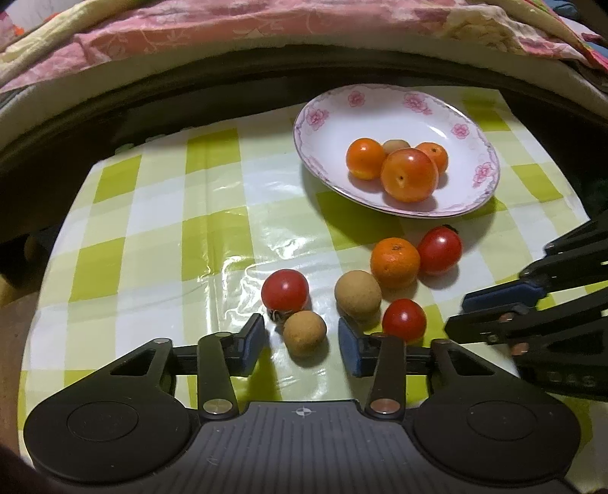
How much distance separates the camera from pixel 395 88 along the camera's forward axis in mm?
262

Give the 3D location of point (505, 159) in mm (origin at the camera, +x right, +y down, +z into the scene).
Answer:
(231, -113, 252)

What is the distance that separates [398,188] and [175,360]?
17.7 centimetres

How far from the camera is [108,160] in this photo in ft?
0.89

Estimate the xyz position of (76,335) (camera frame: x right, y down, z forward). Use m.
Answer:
(-0.179, 0.061, 0.165)

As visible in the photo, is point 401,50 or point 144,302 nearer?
point 144,302

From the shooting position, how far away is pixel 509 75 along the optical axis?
260 millimetres

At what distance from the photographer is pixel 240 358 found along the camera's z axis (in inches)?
4.03

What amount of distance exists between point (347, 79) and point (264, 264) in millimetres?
237

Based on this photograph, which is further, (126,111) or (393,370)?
(126,111)

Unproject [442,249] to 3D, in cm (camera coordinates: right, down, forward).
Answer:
(9.2, -0.5, 17.4)

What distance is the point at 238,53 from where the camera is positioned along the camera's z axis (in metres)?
0.25

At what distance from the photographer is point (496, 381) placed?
62 millimetres

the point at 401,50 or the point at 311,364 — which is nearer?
the point at 311,364

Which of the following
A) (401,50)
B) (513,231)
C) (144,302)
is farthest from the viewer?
(401,50)

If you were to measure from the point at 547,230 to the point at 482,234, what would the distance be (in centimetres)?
9.0

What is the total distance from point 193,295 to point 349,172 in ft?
0.50

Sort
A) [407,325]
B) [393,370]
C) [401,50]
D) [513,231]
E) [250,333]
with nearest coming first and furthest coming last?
[393,370], [250,333], [407,325], [513,231], [401,50]

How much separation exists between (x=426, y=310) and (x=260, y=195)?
0.517 feet

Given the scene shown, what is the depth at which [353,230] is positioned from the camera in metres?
0.21

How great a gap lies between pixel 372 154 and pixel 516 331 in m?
0.16

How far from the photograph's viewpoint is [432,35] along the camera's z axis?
0.22 m

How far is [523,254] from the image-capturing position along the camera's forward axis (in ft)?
0.63
